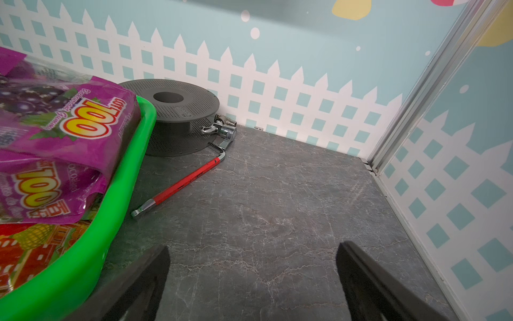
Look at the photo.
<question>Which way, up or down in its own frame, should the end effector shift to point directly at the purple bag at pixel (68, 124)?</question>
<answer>up</answer>
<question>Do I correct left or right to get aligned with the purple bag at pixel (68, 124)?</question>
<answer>left</answer>
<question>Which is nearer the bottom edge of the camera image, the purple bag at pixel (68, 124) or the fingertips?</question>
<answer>the fingertips</answer>
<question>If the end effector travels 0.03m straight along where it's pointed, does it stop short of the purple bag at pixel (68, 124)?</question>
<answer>yes</answer>
